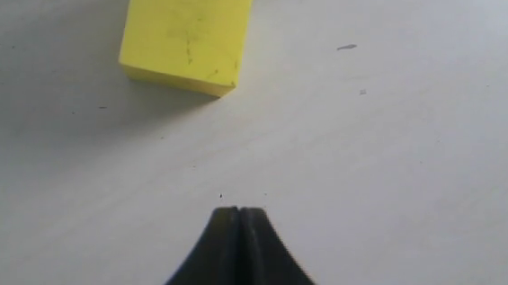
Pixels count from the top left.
- Measure the gap from the fingertips to the yellow cube at column 188, row 22. Report lengths in cm. Leave out the unit.
= 13.9
